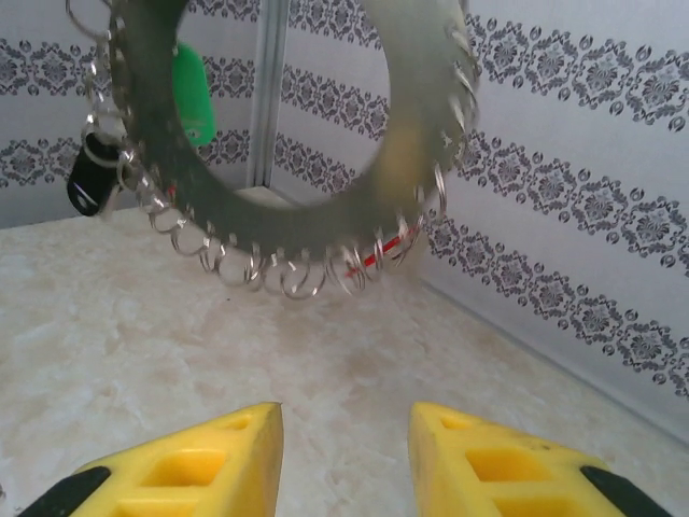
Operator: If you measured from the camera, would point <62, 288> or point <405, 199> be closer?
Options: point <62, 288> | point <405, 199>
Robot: point <405, 199>
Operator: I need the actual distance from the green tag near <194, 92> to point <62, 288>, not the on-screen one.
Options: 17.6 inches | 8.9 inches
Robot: 17.6 inches
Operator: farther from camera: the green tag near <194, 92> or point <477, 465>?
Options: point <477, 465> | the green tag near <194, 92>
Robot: the green tag near <194, 92>
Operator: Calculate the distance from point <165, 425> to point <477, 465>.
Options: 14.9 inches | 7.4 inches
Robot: 14.9 inches
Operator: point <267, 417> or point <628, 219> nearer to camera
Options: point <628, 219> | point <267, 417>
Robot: point <267, 417>
